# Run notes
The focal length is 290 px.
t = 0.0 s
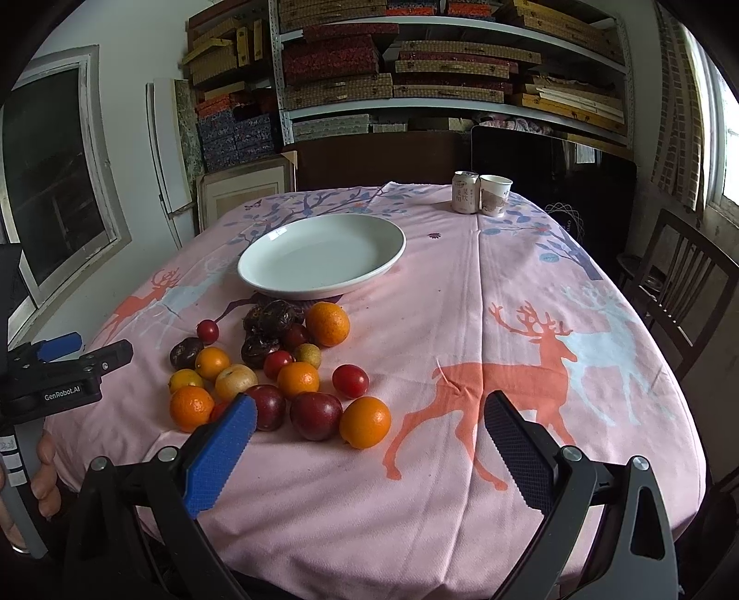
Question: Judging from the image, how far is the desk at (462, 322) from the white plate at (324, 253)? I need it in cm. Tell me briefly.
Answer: Best guess: 25.5 cm.

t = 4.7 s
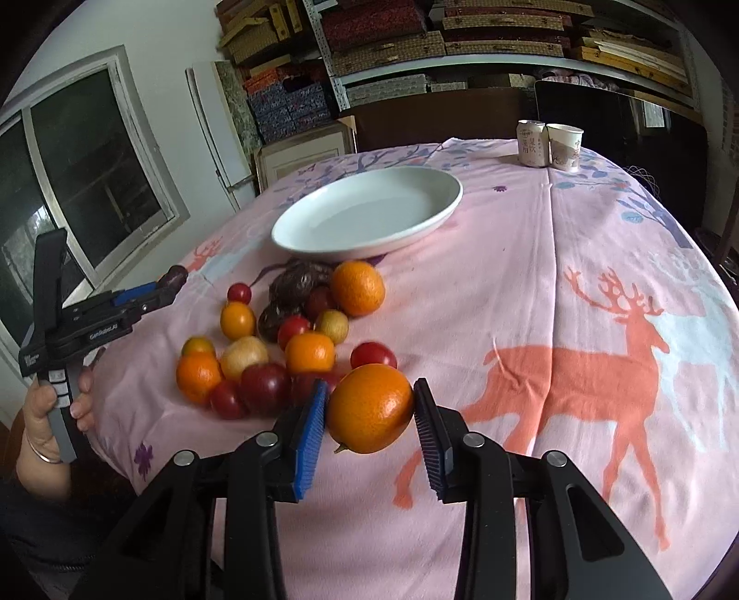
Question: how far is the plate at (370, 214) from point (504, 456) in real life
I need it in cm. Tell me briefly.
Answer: Roughly 36.4 cm.

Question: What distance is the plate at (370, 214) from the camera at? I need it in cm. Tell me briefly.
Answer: Roughly 37.9 cm.

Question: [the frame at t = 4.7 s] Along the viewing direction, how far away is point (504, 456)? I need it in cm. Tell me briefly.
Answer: The depth is 6.4 cm.

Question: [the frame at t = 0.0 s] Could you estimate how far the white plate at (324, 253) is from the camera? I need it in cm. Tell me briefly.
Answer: The camera is 45.1 cm from the white plate at (324, 253).

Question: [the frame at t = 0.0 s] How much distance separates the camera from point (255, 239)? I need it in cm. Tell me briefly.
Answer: It's roughly 55.1 cm from the lens.

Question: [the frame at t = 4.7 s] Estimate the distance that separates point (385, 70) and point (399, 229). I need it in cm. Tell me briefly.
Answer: ~118.8 cm

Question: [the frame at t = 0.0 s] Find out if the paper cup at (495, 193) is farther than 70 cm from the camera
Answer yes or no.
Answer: no

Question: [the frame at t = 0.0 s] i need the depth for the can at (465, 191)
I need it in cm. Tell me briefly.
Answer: Depth: 54.8 cm.

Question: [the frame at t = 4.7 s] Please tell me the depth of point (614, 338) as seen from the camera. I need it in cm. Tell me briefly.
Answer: Depth: 15.3 cm.

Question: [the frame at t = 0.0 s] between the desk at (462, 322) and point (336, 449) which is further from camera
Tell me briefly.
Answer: The more distant is the desk at (462, 322).

